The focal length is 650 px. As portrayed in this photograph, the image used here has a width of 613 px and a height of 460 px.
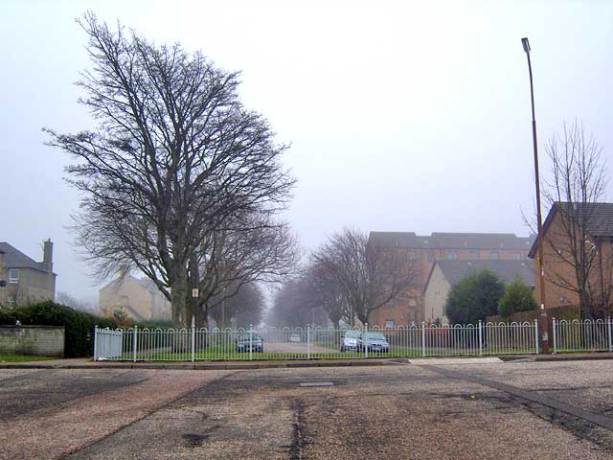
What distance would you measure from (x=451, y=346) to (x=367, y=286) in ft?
94.7

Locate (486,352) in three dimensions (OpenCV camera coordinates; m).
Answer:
(6.56, 4.46, 23.70)

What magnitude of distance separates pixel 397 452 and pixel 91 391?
8479 millimetres

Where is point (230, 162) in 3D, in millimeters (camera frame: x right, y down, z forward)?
(-3771, -3344, 32125)

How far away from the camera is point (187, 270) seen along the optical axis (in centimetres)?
3506

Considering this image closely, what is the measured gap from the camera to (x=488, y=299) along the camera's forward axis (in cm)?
4303

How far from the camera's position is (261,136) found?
31.5m

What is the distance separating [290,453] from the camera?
7.59m

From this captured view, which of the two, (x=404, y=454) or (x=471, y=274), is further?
(x=471, y=274)

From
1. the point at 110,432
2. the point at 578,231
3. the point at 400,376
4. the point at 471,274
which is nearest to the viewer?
the point at 110,432

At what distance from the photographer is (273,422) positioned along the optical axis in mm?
9633

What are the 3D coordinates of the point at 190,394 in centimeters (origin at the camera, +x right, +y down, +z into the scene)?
(-235, 332, 1310)

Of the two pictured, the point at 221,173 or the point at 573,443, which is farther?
the point at 221,173

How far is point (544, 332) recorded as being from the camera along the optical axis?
77.0 feet

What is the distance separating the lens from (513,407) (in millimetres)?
10414

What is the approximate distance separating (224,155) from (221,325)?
91.3 feet

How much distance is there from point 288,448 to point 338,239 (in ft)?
154

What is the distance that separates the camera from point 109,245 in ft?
111

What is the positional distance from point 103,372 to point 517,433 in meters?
14.3

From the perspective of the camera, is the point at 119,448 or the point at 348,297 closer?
the point at 119,448

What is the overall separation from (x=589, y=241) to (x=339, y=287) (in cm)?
2710

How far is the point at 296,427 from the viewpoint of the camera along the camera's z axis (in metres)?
9.14

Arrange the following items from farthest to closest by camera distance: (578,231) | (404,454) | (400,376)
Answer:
(578,231) > (400,376) > (404,454)
